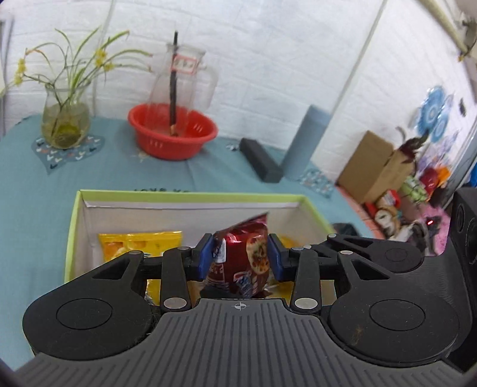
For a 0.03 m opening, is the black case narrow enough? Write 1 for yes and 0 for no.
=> 0
